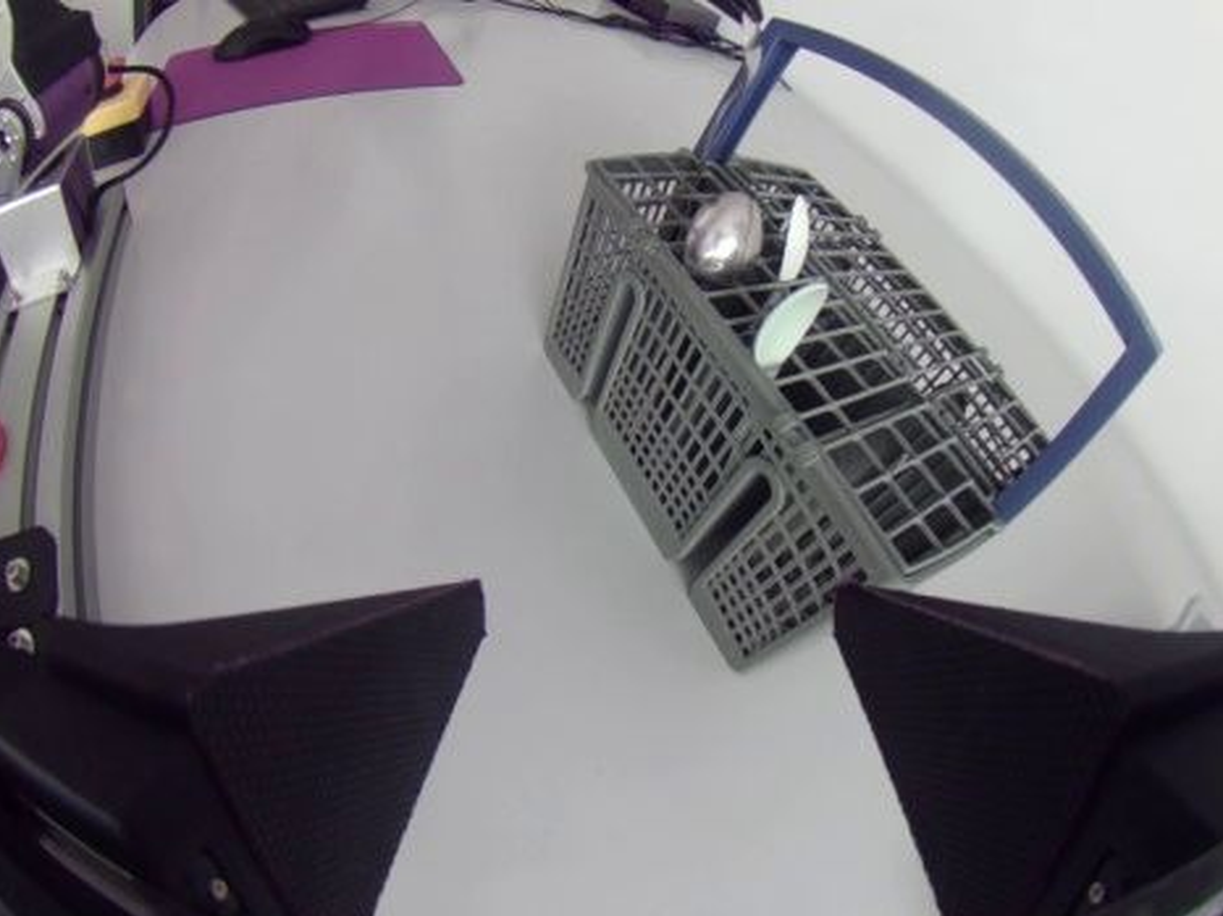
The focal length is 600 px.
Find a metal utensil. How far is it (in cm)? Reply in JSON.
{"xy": [723, 240], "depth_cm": 21.2}
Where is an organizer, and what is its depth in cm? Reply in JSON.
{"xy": [822, 476], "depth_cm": 18.1}
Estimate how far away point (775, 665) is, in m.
0.266
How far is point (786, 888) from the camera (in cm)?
20.2
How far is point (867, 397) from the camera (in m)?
0.212
